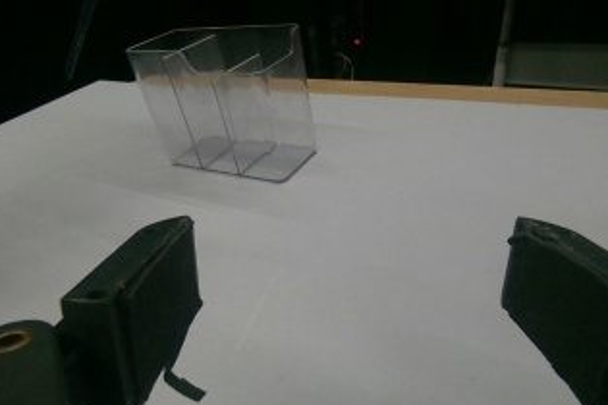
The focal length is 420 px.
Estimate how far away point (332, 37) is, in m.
1.729
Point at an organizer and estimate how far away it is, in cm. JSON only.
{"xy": [221, 74], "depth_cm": 28.4}
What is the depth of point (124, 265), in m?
0.073
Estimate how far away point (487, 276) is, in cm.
22.0
